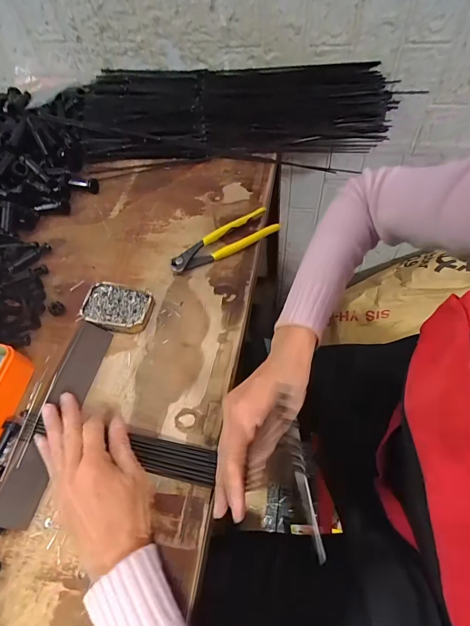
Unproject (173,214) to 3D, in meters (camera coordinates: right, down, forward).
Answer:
(-0.097, -0.154, 0.539)

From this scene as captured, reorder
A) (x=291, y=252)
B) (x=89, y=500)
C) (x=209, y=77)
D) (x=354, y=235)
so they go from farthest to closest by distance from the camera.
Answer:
(x=291, y=252)
(x=209, y=77)
(x=354, y=235)
(x=89, y=500)

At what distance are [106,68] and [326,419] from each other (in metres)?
0.744

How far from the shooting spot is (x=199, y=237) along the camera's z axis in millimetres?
515

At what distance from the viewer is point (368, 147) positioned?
23.20 inches

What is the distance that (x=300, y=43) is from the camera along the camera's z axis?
1.887ft

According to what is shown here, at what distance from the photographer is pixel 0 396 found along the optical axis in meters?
0.387

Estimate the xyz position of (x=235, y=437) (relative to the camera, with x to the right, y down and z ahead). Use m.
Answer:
(0.000, 0.109, 0.301)

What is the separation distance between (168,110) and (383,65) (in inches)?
14.86

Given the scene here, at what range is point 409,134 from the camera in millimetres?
658

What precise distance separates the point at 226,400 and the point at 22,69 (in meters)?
0.797

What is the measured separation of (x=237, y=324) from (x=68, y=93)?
22.33 inches

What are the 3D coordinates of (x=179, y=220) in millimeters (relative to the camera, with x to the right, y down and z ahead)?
(-87, -144, 533)

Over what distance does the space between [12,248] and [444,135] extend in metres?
0.788

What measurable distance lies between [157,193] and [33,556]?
49.0 centimetres

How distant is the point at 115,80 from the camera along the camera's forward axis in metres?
0.646

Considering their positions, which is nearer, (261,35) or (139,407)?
(139,407)

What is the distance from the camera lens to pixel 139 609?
0.252 m

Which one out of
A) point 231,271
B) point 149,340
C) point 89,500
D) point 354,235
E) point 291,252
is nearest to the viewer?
point 89,500

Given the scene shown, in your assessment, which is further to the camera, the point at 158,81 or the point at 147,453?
the point at 158,81

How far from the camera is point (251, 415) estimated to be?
0.307 m

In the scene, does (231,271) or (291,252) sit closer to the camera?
(231,271)

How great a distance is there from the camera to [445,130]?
0.653 m
